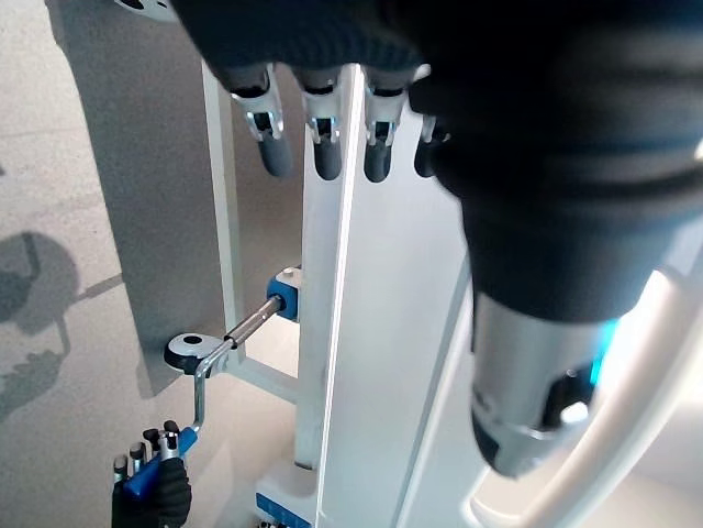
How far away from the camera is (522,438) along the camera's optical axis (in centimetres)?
6.7

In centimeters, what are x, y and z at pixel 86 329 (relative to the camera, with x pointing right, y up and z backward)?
(-44.5, -7.4, -57.3)

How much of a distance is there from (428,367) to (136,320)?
58.0 cm

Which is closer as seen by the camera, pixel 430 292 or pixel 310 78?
pixel 310 78

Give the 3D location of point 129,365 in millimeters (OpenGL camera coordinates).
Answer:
(-433, -155, -663)

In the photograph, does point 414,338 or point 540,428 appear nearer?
point 540,428

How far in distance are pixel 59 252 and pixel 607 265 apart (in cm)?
65.8

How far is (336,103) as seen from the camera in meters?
0.14

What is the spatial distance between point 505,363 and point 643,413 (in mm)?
300

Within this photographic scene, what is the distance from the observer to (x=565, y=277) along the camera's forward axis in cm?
4.9

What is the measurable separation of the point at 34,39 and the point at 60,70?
0.04 meters

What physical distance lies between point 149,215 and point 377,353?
1.663ft

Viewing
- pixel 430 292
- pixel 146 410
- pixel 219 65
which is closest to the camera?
pixel 219 65

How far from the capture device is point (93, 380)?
60.7 cm

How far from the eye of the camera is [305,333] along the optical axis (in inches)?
16.72

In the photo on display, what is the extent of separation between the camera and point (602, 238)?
0.148 feet

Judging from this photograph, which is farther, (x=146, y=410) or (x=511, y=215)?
(x=146, y=410)

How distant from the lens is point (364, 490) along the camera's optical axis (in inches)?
17.39

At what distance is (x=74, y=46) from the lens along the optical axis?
44.8cm

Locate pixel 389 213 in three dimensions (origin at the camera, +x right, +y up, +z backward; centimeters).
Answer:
(2.7, 5.8, -28.6)

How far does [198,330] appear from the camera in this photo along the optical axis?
2.631 feet

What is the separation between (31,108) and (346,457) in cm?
58.8

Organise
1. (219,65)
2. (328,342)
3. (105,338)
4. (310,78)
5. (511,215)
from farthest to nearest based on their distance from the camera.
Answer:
(105,338) > (328,342) > (310,78) > (219,65) > (511,215)
